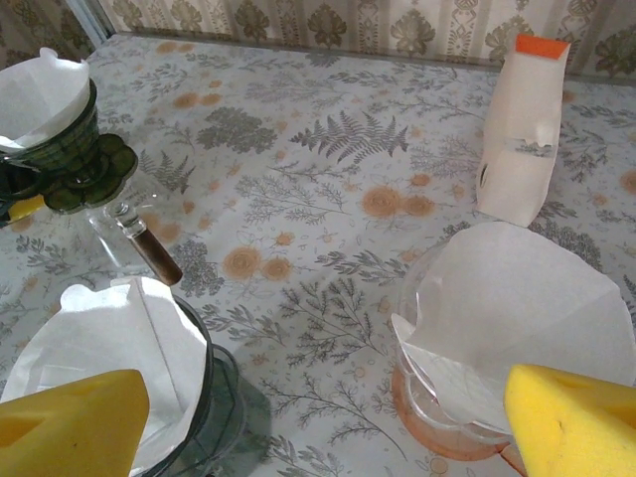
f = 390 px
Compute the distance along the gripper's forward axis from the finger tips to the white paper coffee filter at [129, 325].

11.0 centimetres

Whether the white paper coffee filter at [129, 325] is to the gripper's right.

no

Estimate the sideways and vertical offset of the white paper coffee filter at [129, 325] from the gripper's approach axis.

11.0 centimetres left and 6.7 centimetres down

